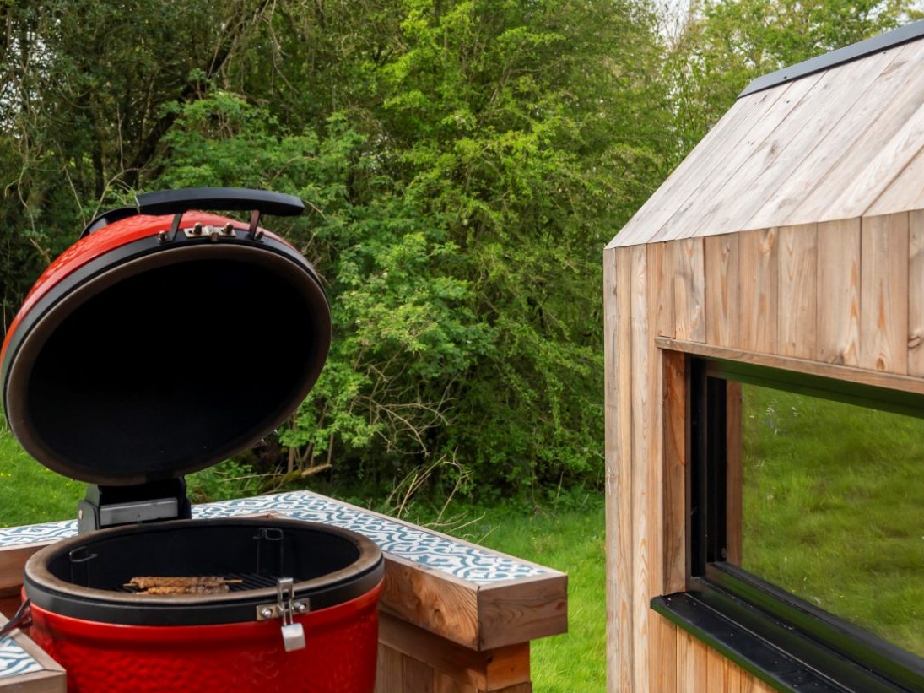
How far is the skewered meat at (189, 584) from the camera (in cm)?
252.7
